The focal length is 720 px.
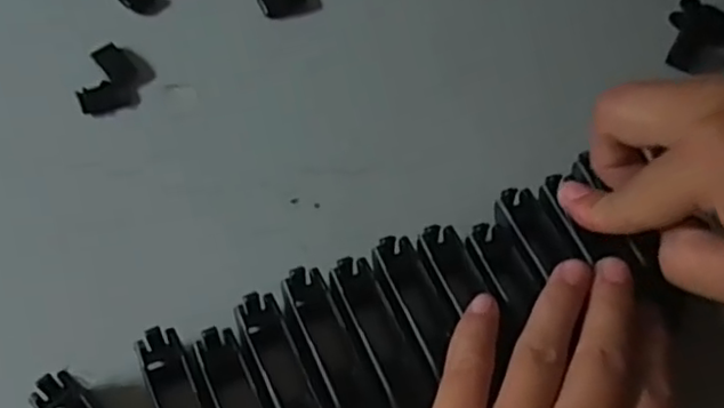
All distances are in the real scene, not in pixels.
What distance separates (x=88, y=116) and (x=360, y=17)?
131 millimetres

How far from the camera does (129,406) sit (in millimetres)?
251

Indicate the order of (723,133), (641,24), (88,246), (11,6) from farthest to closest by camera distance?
1. (641,24)
2. (11,6)
3. (88,246)
4. (723,133)

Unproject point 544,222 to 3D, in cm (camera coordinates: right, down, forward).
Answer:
(7.1, 0.7, 28.8)

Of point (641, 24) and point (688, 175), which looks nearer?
point (688, 175)

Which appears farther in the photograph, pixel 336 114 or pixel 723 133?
pixel 336 114

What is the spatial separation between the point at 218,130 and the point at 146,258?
6.4cm

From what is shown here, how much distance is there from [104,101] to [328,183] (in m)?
0.101

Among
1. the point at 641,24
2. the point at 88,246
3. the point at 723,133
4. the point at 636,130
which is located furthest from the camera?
the point at 641,24

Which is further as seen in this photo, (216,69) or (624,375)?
(216,69)

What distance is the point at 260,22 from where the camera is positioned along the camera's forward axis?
329mm

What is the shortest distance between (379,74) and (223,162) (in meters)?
0.082

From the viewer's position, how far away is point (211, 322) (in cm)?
25.5

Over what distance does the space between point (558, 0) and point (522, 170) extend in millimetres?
107

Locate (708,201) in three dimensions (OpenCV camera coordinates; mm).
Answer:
(100, -1, 217)

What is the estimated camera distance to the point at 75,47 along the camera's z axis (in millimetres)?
308

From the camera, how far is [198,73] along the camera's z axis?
314 millimetres

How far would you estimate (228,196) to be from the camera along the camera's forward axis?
0.293m

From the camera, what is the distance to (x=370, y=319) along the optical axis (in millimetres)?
258

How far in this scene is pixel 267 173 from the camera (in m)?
0.298

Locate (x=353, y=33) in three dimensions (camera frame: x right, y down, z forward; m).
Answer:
(-0.005, -0.078, 0.334)

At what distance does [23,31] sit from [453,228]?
204 mm

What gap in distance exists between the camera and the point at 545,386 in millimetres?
229
